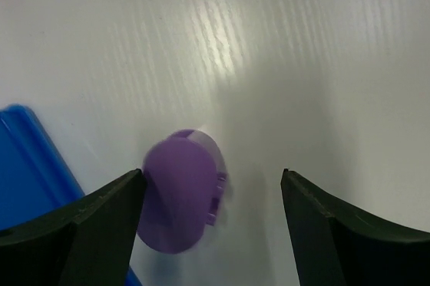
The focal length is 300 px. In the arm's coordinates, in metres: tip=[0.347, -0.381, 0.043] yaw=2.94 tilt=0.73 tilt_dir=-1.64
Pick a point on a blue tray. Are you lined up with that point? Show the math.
Blue tray: at (15, 179)
Going straight down, the gripper lands at: (211, 178)
Error right in the picture ≈ -0.104 m
Error up in the picture ≈ -0.002 m
Picture right, in the arm's axes = (cos(yaw), sin(yaw)) = (cos(2.94), sin(2.94)) = (-0.980, 0.200)
Picture up, in the arm's axes = (-sin(yaw), cos(yaw)) = (-0.200, -0.980)
Move = error right * picture right + error up * picture up = -0.104 * (-0.980, 0.200) + (-0.002) * (-0.200, -0.980) = (0.102, -0.019) m
Goal = tip + move = (0.347, -0.381) + (0.102, -0.019) = (0.449, -0.400) m
Length of the move = sqrt(0.102^2 + (-0.019)^2) = 0.104 m
Lined up (within 0.02 m)? 0.104 >= 0.02, so no
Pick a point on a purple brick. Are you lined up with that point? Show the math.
Purple brick: at (178, 202)
Going straight down, the gripper lands at: (211, 178)
Error right in the picture ≈ -0.017 m
Error up in the picture ≈ -0.013 m
Picture right, in the arm's axes = (cos(yaw), sin(yaw)) = (cos(2.94), sin(2.94)) = (-0.980, 0.200)
Picture up, in the arm's axes = (-sin(yaw), cos(yaw)) = (-0.200, -0.980)
Move = error right * picture right + error up * picture up = -0.017 * (-0.980, 0.200) + (-0.013) * (-0.200, -0.980) = (0.019, 0.009) m
Goal = tip + move = (0.347, -0.381) + (0.019, 0.009) = (0.366, -0.372) m
Length of the move = sqrt(0.019^2 + 0.009^2) = 0.021 m
Lined up (within 0.02 m)? 0.021 >= 0.02, so no
